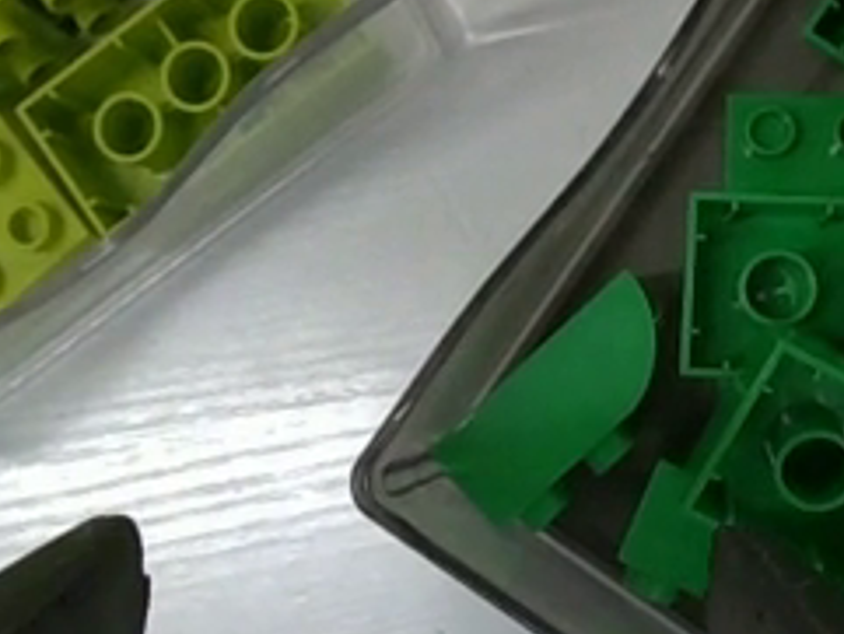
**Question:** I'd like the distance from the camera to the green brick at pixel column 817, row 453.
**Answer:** It's roughly 21.6 cm from the lens.

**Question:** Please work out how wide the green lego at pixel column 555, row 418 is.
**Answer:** Looks like 2.4 cm.

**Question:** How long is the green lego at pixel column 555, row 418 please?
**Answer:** 4.3 cm.

